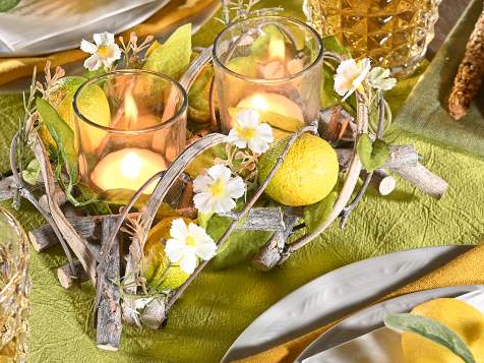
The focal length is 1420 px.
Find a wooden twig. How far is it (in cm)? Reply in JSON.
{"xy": [241, 213], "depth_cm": 67.4}
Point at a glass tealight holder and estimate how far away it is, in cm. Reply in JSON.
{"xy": [128, 128], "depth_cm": 72.5}
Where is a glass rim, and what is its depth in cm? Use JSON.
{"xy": [132, 73], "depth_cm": 71.0}
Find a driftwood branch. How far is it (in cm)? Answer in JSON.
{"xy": [109, 294], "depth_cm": 69.4}
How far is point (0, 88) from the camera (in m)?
0.849
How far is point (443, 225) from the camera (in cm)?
77.6
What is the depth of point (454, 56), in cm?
88.9
